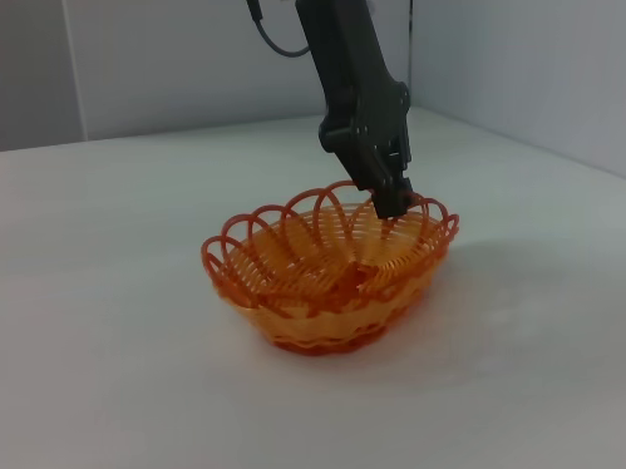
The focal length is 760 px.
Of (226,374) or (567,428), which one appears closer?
(567,428)

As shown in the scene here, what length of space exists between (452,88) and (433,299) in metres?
0.468

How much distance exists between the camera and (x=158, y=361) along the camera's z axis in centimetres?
38.7

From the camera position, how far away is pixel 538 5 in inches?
27.50

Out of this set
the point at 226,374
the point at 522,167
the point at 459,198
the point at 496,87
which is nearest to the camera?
the point at 226,374

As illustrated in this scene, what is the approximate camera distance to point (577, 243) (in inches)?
20.17

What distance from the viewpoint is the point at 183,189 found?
2.151 ft

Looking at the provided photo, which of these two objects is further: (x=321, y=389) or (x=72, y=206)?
(x=72, y=206)

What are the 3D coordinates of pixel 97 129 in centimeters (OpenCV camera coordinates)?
(-23.3, -11.3, 83.2)

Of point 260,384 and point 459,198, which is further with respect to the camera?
point 459,198

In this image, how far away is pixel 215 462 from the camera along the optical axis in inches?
12.28

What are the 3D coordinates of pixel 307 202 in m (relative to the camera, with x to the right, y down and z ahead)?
(-0.004, -0.026, 0.605)

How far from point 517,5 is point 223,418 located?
1.788 feet

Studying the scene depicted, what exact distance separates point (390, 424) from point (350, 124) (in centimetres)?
16.8

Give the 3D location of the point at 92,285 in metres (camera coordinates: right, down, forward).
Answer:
(-0.136, 0.031, 0.477)

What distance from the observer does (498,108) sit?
78.1 cm

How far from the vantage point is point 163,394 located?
1.181 ft

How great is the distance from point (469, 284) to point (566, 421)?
0.141 metres

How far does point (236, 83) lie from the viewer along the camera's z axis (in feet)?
2.841

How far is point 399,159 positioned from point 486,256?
0.327ft

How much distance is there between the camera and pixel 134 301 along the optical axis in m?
0.452

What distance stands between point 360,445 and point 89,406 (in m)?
0.126

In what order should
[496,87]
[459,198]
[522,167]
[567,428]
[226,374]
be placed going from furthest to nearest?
[496,87] → [522,167] → [459,198] → [226,374] → [567,428]
